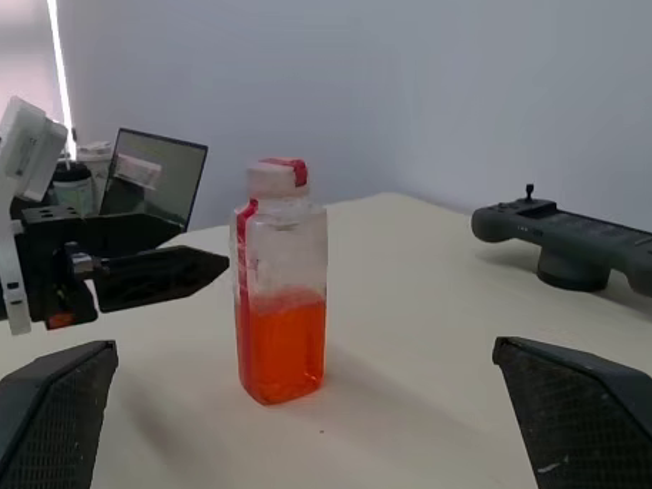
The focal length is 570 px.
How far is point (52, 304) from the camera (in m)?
0.308
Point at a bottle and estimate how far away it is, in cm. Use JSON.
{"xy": [278, 234], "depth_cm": 34.9}
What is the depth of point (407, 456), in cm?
33.3
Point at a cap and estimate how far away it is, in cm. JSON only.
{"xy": [276, 177], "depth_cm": 34.8}
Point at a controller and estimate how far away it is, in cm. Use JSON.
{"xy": [582, 247], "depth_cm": 51.6}
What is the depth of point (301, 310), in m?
0.375
